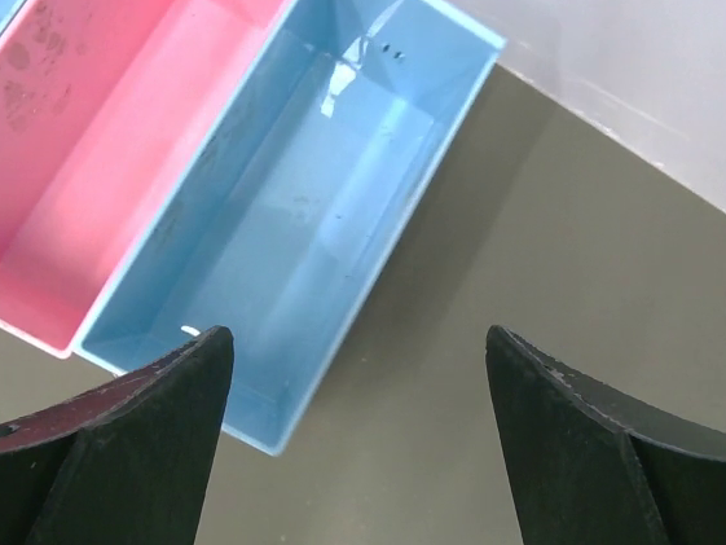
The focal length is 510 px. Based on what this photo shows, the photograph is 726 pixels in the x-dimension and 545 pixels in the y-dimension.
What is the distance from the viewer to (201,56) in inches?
9.66

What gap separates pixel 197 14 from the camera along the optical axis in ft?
0.81

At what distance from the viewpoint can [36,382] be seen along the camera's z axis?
22.4 cm

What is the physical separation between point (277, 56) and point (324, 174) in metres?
0.06

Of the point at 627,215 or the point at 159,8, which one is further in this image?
the point at 627,215

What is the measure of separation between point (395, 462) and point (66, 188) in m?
0.20

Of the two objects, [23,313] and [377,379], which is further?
[377,379]

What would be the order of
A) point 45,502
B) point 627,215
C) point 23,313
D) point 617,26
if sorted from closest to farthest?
point 45,502 → point 23,313 → point 617,26 → point 627,215

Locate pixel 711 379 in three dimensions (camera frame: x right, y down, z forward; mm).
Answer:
(179, 55, 255)

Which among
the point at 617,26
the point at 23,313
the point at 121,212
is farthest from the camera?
the point at 121,212

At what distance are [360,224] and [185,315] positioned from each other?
9.1 cm

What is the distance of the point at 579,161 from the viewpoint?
0.854 feet

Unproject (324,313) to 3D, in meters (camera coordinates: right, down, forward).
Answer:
(-0.018, 0.019, 0.239)

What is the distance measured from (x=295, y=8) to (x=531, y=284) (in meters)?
0.16

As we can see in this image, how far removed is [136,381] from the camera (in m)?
0.10

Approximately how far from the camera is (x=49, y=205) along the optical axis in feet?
0.76

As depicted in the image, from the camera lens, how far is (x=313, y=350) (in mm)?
229

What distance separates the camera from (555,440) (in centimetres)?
9.5

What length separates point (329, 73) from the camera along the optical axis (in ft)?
0.82

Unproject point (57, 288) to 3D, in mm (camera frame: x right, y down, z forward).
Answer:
(-136, 7, 226)

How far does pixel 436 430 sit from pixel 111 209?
18.3 cm

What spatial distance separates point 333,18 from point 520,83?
105mm

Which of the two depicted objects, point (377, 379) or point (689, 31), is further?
point (377, 379)
